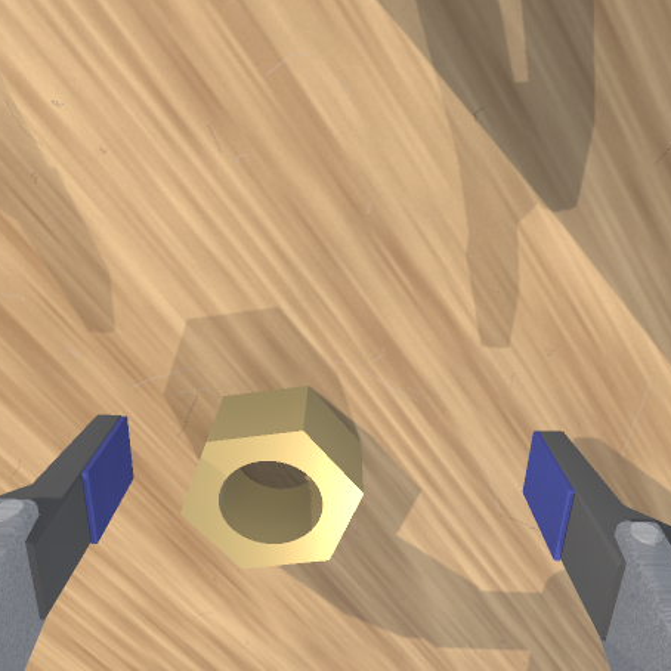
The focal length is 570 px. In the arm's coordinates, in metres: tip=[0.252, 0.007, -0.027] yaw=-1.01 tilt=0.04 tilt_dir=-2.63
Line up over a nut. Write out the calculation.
Nut: pixel (271, 512)
Going straight down, the gripper lands at: (331, 399)
Gap right in the image ≈ -0.015 m
Gap up in the image ≈ -0.030 m
Image right, in the arm's axes = (cos(yaw), sin(yaw)) = (cos(-1.01), sin(-1.01)) = (0.532, -0.847)
Image up, in the arm's axes = (-sin(yaw), cos(yaw)) = (0.847, 0.532)
Move = gap right · image right + gap up · image up = -0.015 · (0.532, -0.847) + (-0.030) · (0.847, 0.532) = (-0.033, -0.003) m
New position = tip + move = (0.252, 0.007) + (-0.033, -0.003) = (0.219, 0.004) m
Length of the move = √((-0.033)² + (-0.003)²) = 0.033 m
Already lined up (within 0.02 m)? 0.033 ≥ 0.02, so no
